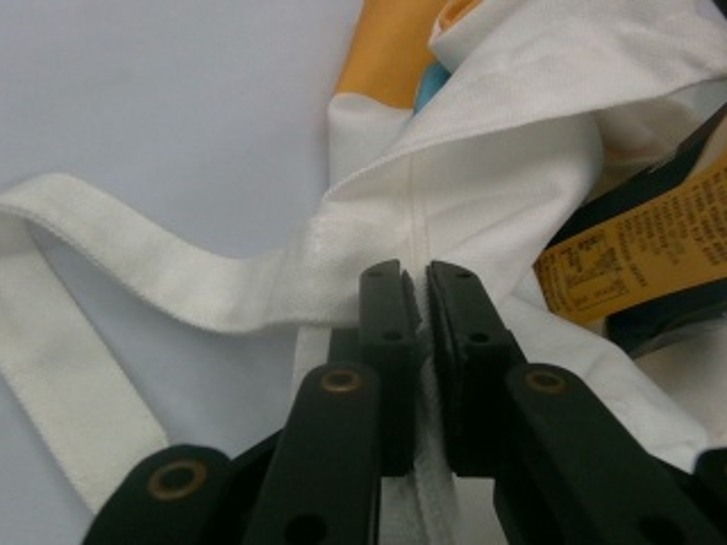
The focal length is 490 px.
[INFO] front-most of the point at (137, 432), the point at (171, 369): point at (137, 432)
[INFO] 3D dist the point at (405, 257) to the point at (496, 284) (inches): 1.0
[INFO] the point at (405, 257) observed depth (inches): 4.9
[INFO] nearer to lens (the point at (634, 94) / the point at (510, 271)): point at (634, 94)
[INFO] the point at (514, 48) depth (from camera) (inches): 4.9
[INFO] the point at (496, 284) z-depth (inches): 5.1
